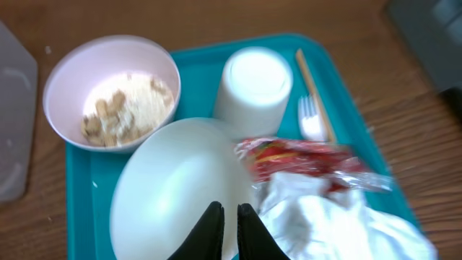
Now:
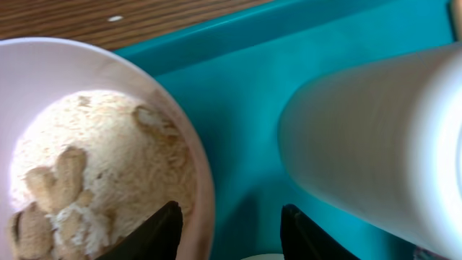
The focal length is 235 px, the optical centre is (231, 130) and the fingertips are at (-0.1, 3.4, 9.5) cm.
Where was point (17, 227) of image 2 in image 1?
[86, 120]
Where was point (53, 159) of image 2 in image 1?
[109, 96]
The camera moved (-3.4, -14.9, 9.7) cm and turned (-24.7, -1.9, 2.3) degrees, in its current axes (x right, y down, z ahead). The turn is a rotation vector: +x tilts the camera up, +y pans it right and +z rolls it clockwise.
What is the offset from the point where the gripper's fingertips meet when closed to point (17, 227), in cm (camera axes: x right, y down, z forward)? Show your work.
Same point in image 1: (86, 120)
Lens distortion: small
Without the rotation = (86, 120) rotated by (24.7, 1.9, -2.3) degrees = (78, 18)
Disparity in y = 18 - 227 = -209 px
Pixels from centre = 18 - 130 = -112 px
Depth = (focal length * move down - pixels from centre * move ahead) / disparity = (235 * (-14.9) - (-112) * 9.7) / (-209) = (-3501.5 - (-1086.4)) / (-209) = -2415.1 / (-209) = 11.6 cm
Right of the camera = (x - centre x) * depth / focal length = (17 - 231) * 11.6 / 235 = -10.6 cm
Down from the camera = (y - centre y) * depth / focal length = (227 - 130) * 11.6 / 235 = 4.8 cm
Offset = (right, down, depth) - fingertips = (-10.6, 4.8, 11.6) - (-0.1, 3.4, 9.5) = (-10.5, 1.4, 2.1) cm
Is that point where the fingertips would close? no
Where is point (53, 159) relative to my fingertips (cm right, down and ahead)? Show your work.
Same point in image 1: (109, 96)
Lens distortion: small
Without the rotation = (109, 96) rotated by (24.7, 1.9, -2.3) degrees = (95, -14)
Disparity in y = -14 - 159 = -173 px
Pixels from centre = -14 - 130 = -144 px
Depth = (focal length * move down - pixels from centre * move ahead) / disparity = (235 * (-14.9) - (-144) * 9.7) / (-173) = (-3501.5 - (-1396.8)) / (-173) = -2104.7 / (-173) = 12.2 cm
Right of the camera = (x - centre x) * depth / focal length = (53 - 231) * 12.2 / 235 = -9.2 cm
Down from the camera = (y - centre y) * depth / focal length = (159 - 130) * 12.2 / 235 = 1.5 cm
Offset = (right, down, depth) - fingertips = (-9.2, 1.5, 12.2) - (-0.1, 3.4, 9.5) = (-9.1, -1.9, 2.7) cm
Is that point where the fingertips would close? no
